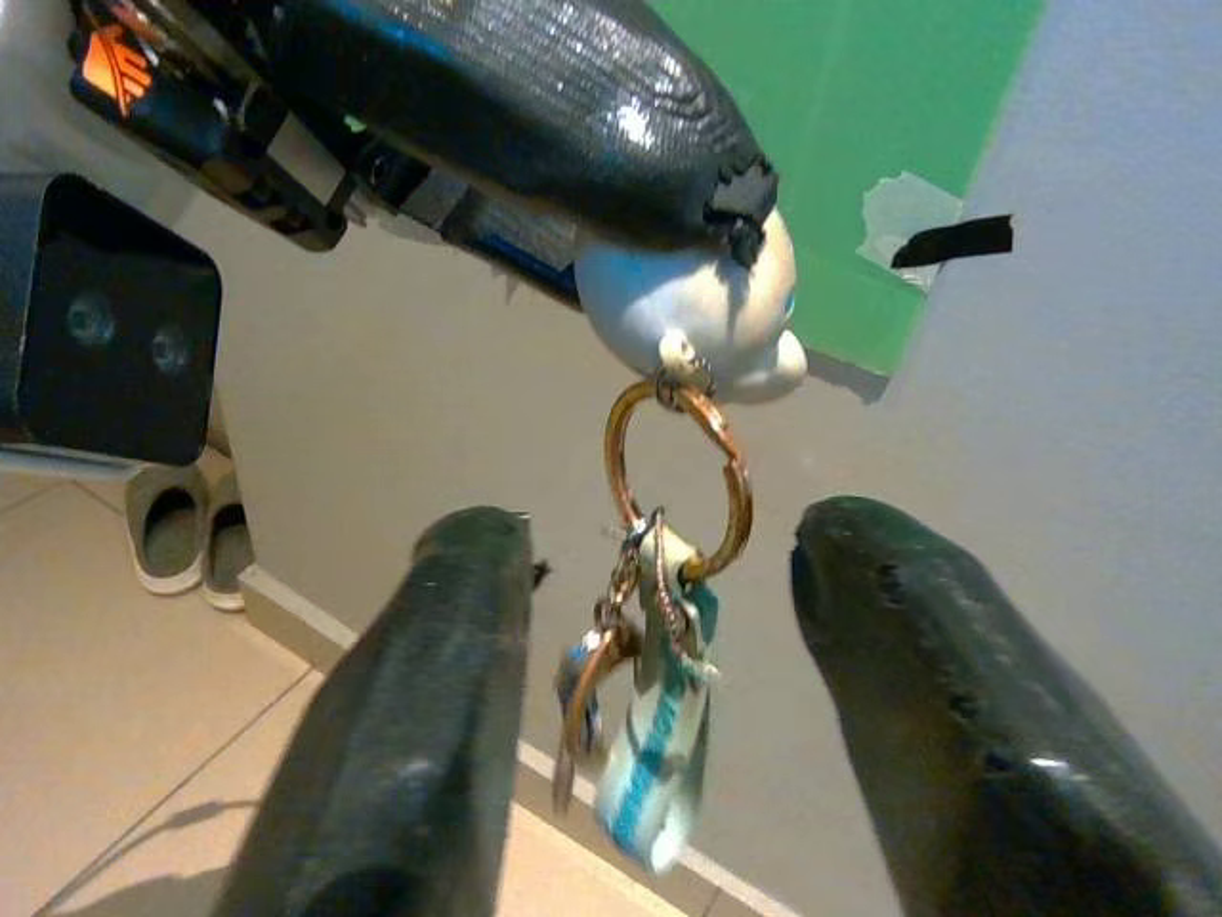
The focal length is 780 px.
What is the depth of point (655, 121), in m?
0.084
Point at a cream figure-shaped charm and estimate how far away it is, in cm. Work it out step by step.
Pixel: (669, 310)
Edge pixels: (595, 331), (794, 302)
Apparent size = √((794 − 595)² + (331 − 302)²) = 201 px
True size ≈ 2.8 cm
Depth = focal length × true size / apparent size = 780 × 2.8 / 201 = 10.9 cm
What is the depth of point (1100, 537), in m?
0.411
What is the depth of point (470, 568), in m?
0.077
